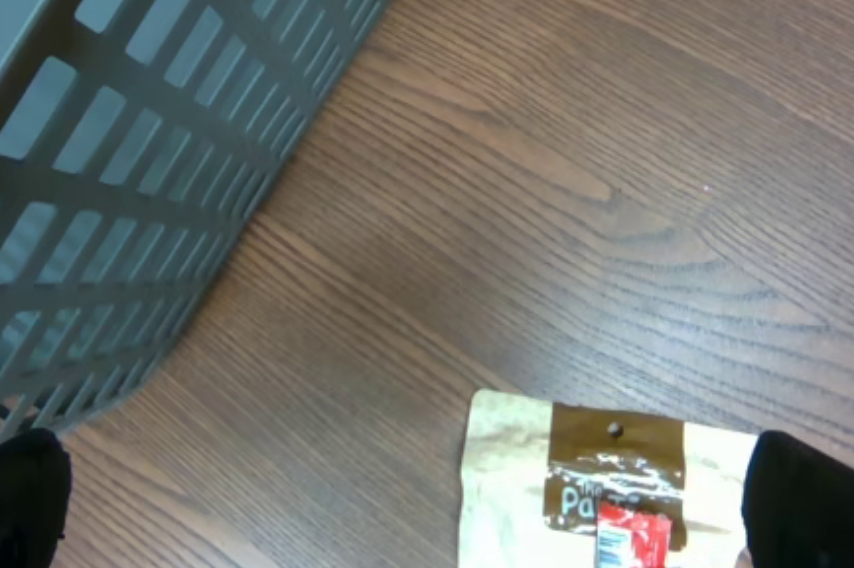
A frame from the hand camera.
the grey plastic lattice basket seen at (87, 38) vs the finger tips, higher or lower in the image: higher
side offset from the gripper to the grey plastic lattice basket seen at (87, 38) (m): 0.073 left
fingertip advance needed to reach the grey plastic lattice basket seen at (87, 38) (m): 0.085
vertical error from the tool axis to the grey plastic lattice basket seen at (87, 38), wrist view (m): 0.049 up
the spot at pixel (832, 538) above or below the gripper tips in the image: below
